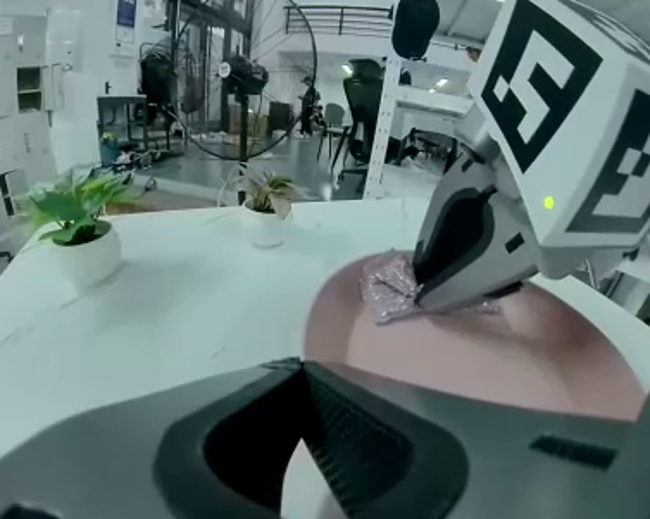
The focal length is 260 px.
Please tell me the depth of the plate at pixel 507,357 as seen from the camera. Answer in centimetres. 18.6
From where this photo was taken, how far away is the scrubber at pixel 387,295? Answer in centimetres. 20.4
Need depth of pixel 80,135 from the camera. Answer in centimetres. 174.2
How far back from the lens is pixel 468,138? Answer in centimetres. 12.3
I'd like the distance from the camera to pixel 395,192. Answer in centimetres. 99.0
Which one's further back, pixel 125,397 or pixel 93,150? pixel 93,150
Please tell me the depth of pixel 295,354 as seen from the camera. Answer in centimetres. 17.2
